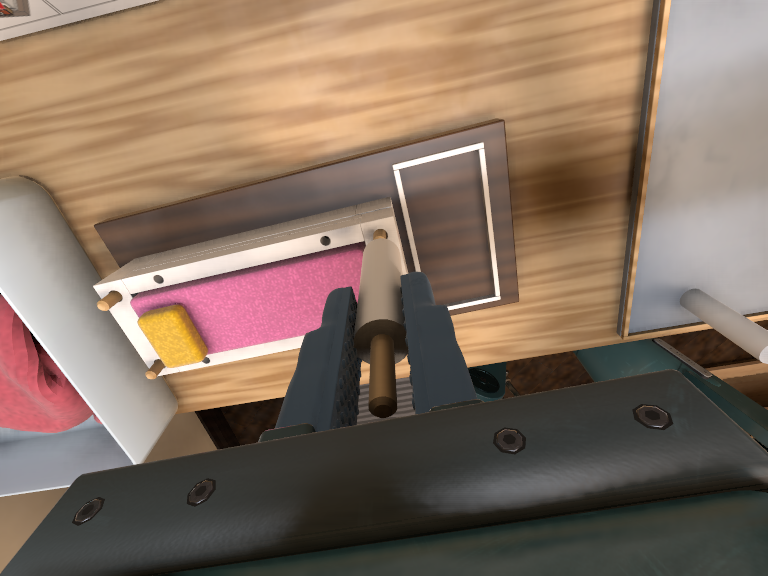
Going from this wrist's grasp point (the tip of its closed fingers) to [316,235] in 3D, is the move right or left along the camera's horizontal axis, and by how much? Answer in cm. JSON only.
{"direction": "left", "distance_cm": 4.3}

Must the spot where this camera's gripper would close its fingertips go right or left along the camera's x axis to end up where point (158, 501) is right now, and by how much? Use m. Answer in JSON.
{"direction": "left", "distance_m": 0.036}

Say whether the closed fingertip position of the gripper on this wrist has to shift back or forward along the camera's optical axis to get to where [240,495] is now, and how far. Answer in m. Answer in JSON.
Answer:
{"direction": "back", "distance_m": 0.094}

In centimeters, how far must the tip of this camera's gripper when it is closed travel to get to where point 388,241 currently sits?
4.9

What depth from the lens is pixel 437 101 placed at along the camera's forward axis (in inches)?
10.48

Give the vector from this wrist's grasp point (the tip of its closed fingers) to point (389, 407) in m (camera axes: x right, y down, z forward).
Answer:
(0.003, 0.027, -0.054)

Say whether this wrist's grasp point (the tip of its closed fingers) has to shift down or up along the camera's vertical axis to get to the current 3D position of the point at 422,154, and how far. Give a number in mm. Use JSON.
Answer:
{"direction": "up", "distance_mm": 101}

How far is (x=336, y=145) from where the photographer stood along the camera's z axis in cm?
28.0

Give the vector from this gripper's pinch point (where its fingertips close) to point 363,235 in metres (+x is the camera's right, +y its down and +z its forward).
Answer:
(-0.012, -0.040, 0.087)

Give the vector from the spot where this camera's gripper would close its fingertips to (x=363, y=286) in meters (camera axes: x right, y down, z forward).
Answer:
(-0.007, -0.006, -0.001)

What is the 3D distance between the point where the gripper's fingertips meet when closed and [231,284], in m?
0.136

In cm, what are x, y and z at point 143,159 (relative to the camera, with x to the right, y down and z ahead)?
(-18.5, -9.9, 28.3)

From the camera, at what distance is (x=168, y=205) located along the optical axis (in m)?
0.281

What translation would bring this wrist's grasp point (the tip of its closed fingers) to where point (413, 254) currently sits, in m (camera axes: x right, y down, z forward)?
(0.025, -0.032, 0.141)

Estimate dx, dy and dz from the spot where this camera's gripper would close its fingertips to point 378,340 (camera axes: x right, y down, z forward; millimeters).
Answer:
(-1, 12, -30)

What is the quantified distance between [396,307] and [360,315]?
0.013 metres

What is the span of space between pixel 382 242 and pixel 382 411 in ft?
0.346

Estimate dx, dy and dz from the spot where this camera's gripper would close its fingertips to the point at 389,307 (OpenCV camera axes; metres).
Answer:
(0.003, 0.002, -0.022)

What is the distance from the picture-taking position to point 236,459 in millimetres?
65

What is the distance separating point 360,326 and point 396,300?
20mm
